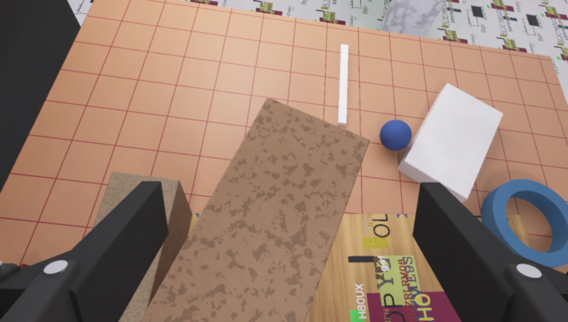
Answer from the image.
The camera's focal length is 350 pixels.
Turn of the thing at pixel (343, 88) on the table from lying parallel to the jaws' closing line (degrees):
85 deg
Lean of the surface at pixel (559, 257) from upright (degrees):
90 deg
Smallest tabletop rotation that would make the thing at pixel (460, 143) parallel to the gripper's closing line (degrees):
57 deg
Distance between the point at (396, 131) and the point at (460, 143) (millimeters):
92 mm
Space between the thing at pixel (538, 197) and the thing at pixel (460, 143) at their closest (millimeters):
27 mm
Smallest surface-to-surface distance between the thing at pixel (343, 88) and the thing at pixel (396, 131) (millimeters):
45 mm
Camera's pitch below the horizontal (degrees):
63 deg
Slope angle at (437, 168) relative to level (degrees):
0 deg
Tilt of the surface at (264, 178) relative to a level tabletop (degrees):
0 deg
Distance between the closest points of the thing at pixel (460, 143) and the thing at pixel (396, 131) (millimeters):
5 mm
